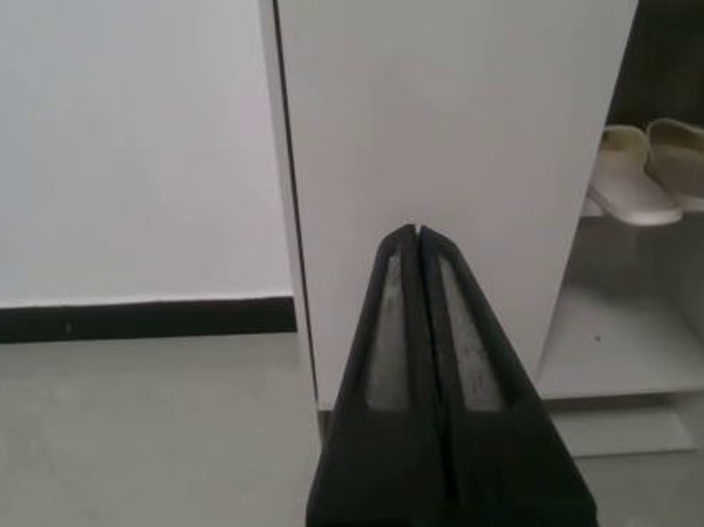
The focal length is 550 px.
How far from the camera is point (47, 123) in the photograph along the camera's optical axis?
722 mm

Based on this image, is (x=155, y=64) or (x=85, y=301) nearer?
(x=155, y=64)

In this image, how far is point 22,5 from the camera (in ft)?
2.10

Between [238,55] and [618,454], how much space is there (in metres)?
0.75

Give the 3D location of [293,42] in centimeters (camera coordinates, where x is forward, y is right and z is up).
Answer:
(38.5, -4.0, 15.5)

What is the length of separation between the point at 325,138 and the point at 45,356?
730 mm

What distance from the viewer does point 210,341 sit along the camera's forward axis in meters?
0.92

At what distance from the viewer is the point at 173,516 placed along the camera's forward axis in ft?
2.37

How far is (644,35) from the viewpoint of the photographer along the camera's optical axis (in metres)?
0.69

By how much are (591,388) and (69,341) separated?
0.82 meters

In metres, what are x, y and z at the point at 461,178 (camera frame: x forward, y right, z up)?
(0.464, 0.094, 0.072)

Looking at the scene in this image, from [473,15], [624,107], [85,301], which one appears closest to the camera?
[473,15]

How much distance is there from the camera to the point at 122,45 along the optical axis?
66.7cm

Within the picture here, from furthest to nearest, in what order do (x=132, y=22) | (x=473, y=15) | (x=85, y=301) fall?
(x=85, y=301)
(x=132, y=22)
(x=473, y=15)

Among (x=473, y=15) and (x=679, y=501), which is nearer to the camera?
(x=473, y=15)

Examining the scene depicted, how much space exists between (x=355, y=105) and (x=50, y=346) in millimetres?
765

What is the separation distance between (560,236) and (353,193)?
20.4cm

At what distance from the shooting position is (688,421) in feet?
2.50

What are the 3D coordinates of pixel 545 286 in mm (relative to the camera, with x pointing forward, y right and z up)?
(549, 197, -24)

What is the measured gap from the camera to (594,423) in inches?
30.52

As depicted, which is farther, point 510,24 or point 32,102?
point 32,102

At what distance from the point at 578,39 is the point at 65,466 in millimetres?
821

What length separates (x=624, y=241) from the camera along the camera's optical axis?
0.87m
